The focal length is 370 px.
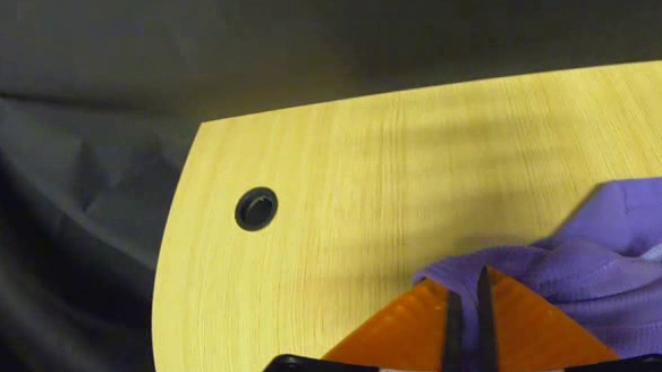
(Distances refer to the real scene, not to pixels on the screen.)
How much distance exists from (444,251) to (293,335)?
0.168 metres

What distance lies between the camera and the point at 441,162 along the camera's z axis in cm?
32.8

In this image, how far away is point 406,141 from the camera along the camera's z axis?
1.165 feet

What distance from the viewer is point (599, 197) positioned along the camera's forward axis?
0.235m

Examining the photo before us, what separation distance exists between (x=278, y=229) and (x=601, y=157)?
0.325 metres

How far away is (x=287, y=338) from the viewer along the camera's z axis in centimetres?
31.5

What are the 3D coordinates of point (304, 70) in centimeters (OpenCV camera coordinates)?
(-3.3, -12.9, 35.7)

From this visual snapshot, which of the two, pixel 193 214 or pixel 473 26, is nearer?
pixel 473 26

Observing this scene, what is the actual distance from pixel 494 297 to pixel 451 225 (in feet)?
0.615

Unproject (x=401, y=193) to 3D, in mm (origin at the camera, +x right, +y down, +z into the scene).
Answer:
(65, 8, 332)

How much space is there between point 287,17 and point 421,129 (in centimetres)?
18.1

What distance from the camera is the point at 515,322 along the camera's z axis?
9.8cm

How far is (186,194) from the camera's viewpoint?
461 millimetres

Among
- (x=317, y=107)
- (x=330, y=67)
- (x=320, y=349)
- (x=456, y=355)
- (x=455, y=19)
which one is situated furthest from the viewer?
(x=317, y=107)

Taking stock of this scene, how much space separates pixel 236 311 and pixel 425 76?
13.41 inches

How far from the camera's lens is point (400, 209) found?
12.81 inches

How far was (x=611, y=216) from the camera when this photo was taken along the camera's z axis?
0.222m

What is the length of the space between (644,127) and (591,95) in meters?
0.069

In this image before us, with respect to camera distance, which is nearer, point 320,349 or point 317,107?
point 320,349

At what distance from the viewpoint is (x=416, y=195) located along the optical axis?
1.065 feet

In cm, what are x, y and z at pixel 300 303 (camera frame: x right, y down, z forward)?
(-3.6, 12.3, 32.7)

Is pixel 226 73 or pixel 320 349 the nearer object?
pixel 320 349

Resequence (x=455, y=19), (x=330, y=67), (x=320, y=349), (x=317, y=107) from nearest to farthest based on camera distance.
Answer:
1. (x=455, y=19)
2. (x=320, y=349)
3. (x=330, y=67)
4. (x=317, y=107)
